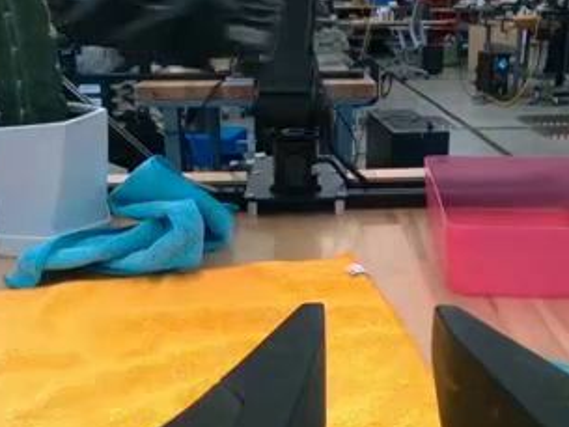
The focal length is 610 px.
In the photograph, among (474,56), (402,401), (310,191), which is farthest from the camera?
(474,56)

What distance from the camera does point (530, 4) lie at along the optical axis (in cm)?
459.4

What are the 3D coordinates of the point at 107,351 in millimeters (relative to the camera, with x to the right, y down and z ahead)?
(-128, 101, 454)

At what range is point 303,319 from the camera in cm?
9.8

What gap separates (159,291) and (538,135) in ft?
12.139

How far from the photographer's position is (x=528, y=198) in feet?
2.273

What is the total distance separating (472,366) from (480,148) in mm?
3552

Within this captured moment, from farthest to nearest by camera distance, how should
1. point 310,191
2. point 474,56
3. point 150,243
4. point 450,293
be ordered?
point 474,56
point 310,191
point 150,243
point 450,293

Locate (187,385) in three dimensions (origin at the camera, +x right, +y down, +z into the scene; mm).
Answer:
(-64, 114, 409)

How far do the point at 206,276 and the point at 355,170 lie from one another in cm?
30.7

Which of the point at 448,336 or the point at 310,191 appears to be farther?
the point at 310,191

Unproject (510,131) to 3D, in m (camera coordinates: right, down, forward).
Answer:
(1.445, -0.523, 3.823)

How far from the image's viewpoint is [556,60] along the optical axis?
177.52 inches

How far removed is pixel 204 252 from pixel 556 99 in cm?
478.7

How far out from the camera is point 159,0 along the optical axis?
1.395 feet

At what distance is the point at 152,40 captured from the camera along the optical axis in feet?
1.351

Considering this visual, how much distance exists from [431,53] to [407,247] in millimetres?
4563

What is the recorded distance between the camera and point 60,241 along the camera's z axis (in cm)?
58.2

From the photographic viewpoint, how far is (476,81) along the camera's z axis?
189.90 inches

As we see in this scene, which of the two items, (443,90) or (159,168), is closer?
(159,168)

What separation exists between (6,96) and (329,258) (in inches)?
13.92

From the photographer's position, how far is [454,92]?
492.5cm

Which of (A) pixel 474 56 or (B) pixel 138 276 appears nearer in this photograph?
(B) pixel 138 276
